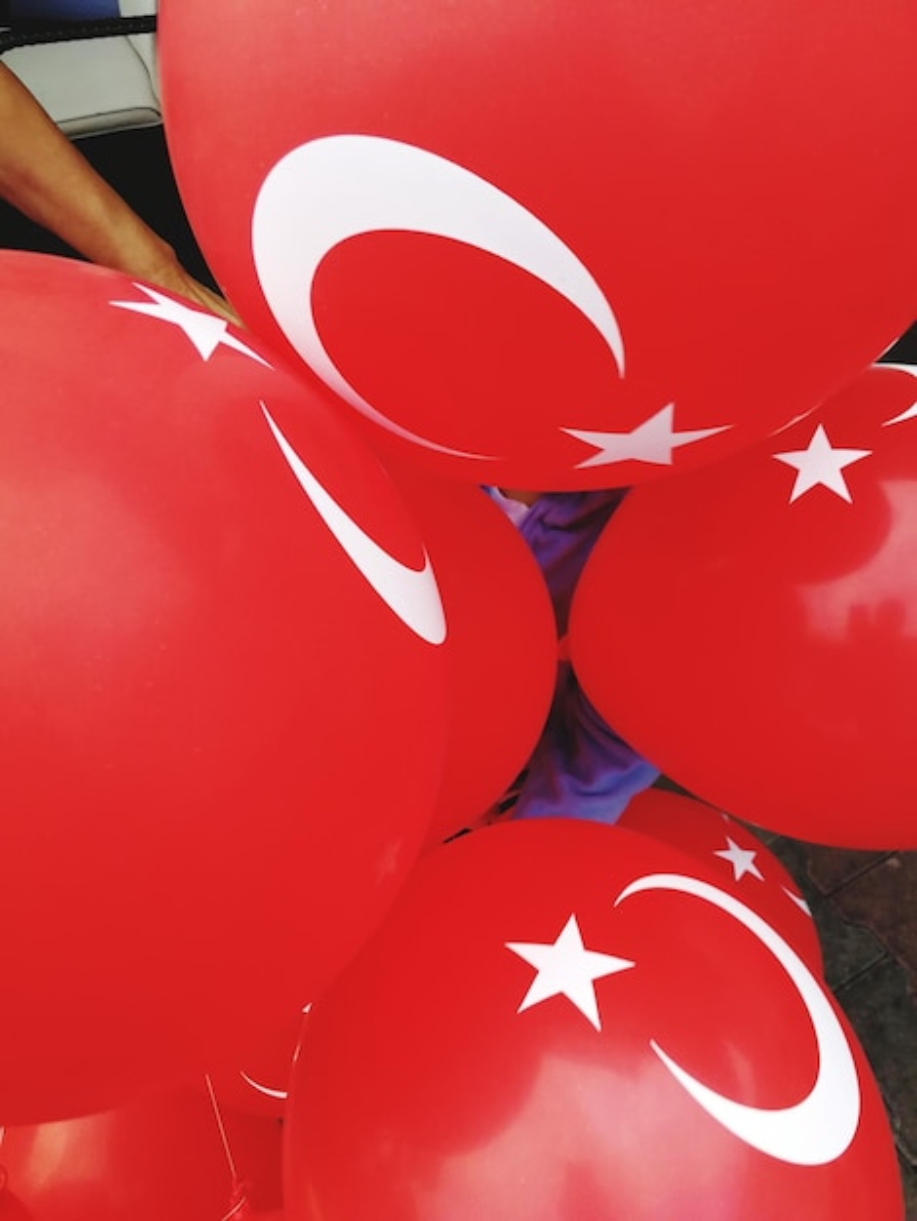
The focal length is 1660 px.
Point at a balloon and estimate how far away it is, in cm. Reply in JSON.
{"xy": [482, 642], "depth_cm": 74.7}
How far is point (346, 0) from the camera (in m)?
0.554
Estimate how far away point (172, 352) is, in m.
0.570
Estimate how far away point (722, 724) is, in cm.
73.8
